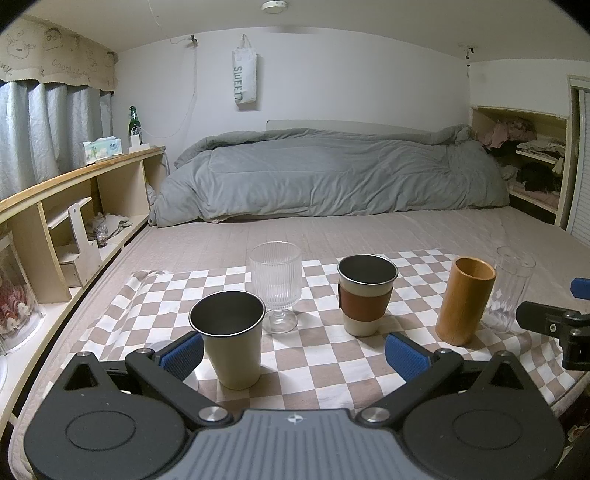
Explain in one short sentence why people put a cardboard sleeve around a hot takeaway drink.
The sleeve insulates the hand from the heat of the drink.
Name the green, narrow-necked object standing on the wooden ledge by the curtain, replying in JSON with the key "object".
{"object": "bottle"}
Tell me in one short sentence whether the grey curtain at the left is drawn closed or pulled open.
The grey curtain is drawn closed.
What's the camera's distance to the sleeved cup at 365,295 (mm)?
349
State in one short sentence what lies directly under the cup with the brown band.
A checkered cloth lies under the cup with the brown band.
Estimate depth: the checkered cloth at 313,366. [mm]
349
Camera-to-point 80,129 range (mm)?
844
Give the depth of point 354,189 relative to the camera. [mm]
1145
